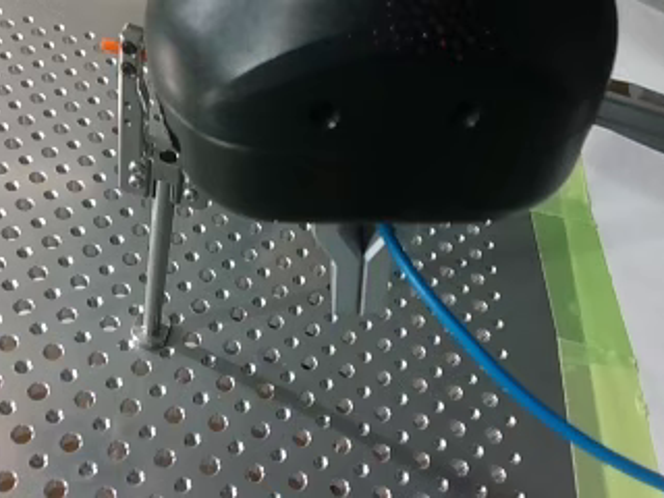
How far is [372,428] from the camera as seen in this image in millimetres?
307

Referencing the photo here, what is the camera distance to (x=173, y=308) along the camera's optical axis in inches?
12.46

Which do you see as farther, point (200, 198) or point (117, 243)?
point (200, 198)

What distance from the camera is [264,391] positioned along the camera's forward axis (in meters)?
0.306

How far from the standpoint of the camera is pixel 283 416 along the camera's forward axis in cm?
30.2

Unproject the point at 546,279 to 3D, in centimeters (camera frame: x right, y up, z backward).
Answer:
(13.5, -1.9, -40.2)

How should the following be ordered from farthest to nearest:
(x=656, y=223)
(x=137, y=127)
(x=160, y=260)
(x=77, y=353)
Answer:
1. (x=656, y=223)
2. (x=77, y=353)
3. (x=160, y=260)
4. (x=137, y=127)

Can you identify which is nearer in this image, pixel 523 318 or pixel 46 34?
pixel 523 318

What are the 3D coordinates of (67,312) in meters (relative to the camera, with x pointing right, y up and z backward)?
(-0.128, -0.031, -0.302)

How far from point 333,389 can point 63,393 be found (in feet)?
0.414

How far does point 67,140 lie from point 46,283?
3.90 inches

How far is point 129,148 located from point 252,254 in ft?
0.497

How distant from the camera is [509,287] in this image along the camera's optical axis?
1.276ft

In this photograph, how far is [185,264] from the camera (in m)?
0.334

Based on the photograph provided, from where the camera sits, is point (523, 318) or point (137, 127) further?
point (523, 318)

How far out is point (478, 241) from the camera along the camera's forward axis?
1.329ft

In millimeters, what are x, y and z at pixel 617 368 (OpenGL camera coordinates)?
(167, -70, -373)

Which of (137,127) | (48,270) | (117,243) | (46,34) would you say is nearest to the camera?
(137,127)

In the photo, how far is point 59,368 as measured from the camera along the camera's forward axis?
0.282 m

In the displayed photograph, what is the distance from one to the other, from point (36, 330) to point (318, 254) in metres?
0.154

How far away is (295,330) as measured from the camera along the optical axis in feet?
1.078

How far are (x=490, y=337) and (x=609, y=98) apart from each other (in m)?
0.316

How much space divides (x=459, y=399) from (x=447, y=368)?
0.059 feet
